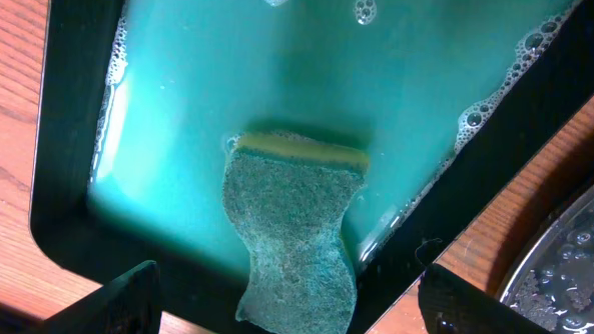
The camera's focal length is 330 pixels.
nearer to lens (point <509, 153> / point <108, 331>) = Point <108, 331>
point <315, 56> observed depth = 16 centimeters
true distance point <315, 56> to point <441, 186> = 9 centimeters
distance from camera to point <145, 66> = 16 centimeters
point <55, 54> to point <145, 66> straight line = 4 centimeters
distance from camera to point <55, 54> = 13 centimeters
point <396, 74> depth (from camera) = 15 centimeters
